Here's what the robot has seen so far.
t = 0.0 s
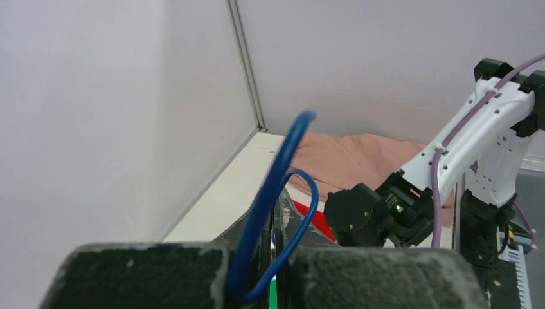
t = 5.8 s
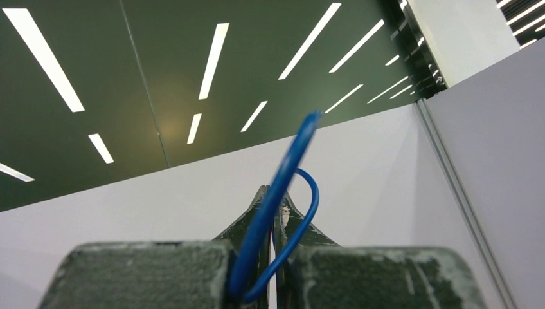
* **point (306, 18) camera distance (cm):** 110.5
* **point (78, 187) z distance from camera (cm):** 78.4
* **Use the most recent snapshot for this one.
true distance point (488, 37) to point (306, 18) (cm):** 111.5
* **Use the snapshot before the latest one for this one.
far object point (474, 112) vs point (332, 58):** point (332, 58)
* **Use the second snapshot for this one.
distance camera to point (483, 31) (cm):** 149.8
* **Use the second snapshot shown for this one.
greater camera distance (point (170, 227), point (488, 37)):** point (488, 37)
